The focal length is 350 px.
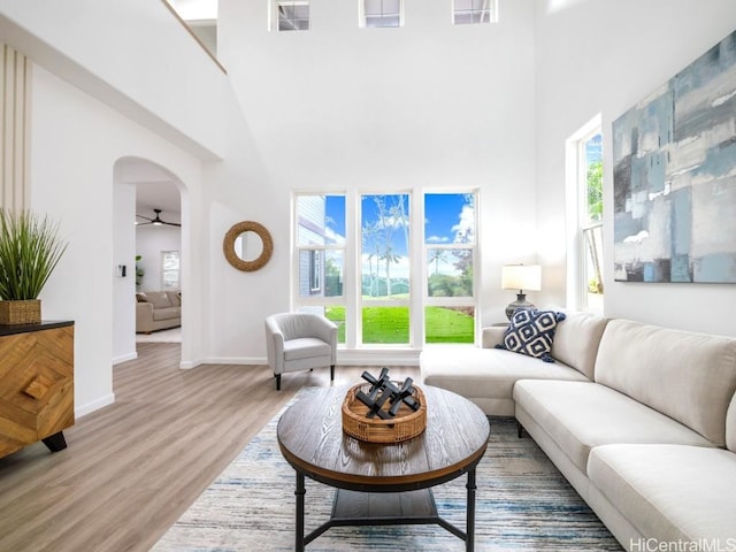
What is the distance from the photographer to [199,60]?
155 inches

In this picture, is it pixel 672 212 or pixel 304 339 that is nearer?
pixel 672 212

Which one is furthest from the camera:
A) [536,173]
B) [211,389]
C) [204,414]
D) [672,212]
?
[536,173]

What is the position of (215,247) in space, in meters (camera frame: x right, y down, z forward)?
(-1.99, -0.37, 4.60)

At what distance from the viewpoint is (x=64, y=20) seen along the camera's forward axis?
242 centimetres

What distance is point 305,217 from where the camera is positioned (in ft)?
15.6

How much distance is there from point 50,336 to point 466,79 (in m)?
4.85

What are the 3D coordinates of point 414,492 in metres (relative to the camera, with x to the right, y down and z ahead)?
(0.23, 1.05, 1.70)

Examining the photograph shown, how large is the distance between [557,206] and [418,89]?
7.40 ft

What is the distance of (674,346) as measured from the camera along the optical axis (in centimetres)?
177

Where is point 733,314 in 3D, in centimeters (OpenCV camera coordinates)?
(188, 20, 181)

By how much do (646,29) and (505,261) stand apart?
2481 millimetres

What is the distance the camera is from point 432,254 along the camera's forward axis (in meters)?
4.59

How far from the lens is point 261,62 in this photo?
4605 mm

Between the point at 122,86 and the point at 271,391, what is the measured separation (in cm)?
297

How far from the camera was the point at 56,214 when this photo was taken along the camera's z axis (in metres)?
2.67

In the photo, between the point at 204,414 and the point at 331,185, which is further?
the point at 331,185

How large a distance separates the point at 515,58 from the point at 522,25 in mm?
407

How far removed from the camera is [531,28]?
4375mm

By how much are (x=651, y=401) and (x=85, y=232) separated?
407 centimetres

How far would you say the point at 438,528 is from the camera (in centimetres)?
157

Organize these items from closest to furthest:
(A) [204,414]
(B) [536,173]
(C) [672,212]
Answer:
1. (C) [672,212]
2. (A) [204,414]
3. (B) [536,173]

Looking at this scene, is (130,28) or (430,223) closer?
(130,28)
